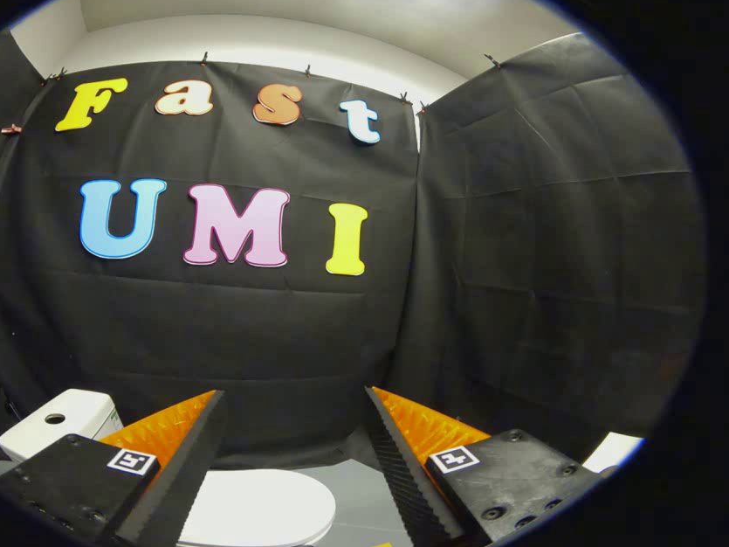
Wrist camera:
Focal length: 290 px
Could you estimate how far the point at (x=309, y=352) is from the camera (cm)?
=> 100.5 cm, roughly.
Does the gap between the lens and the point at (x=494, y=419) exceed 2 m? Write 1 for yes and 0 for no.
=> 0
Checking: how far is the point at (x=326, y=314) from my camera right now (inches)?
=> Roughly 41.2 in from the viewpoint.
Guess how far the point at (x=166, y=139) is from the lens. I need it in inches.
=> I'd estimate 29.4 in.
